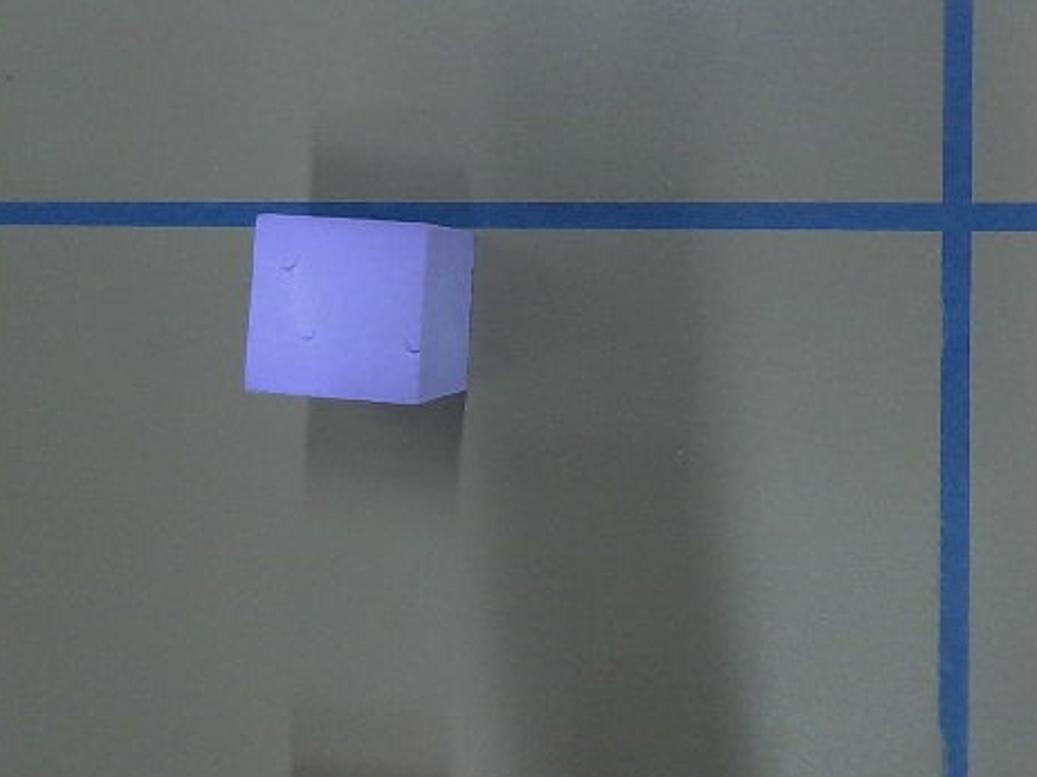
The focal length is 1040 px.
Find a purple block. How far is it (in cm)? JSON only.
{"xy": [360, 308], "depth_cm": 34.6}
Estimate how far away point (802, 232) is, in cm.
38.4
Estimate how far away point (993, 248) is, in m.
0.37
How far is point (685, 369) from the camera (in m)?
0.39
